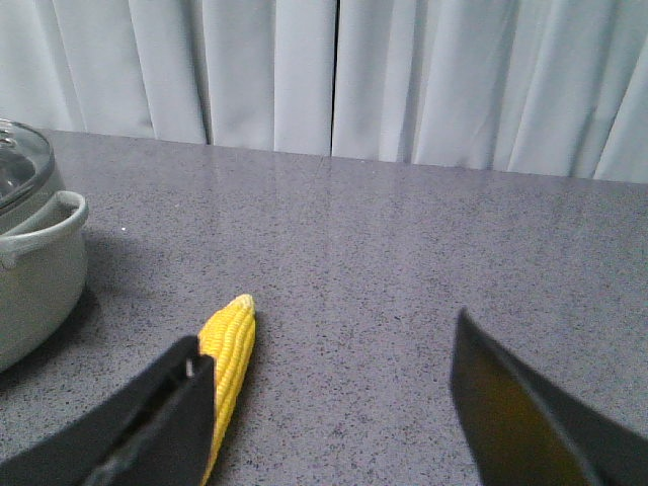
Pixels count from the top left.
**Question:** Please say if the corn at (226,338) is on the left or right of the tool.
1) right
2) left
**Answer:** 2)

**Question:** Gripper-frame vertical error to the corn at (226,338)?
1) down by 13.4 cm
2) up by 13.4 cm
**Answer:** 1)

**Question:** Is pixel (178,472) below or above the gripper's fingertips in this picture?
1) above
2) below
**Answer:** 2)

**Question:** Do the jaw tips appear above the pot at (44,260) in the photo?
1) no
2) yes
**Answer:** 1)

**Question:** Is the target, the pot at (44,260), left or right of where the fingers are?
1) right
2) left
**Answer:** 2)

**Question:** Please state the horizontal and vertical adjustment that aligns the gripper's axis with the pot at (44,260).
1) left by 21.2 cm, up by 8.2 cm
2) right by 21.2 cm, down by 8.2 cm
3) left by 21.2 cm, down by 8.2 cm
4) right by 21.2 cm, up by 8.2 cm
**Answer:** 3)

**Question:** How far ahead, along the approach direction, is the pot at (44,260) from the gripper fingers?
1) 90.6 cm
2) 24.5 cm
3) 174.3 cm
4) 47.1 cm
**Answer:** 2)

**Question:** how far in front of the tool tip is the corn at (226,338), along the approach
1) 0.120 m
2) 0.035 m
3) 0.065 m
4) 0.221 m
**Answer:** 4)

